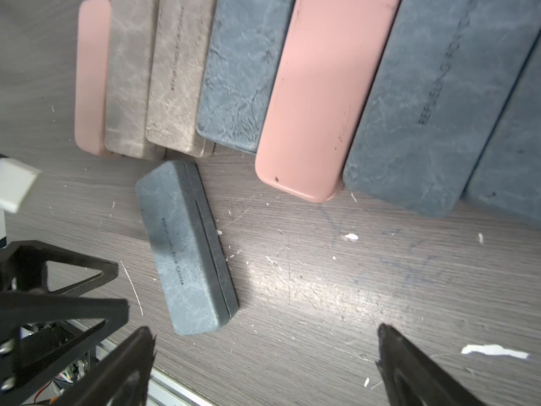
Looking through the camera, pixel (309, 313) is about 0.211 meters away.
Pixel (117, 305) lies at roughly 0.173 meters from the camera.
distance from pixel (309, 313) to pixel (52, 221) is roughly 0.514 meters
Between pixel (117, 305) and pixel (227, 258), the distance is 0.105 meters.
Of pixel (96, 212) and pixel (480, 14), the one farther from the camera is pixel (96, 212).
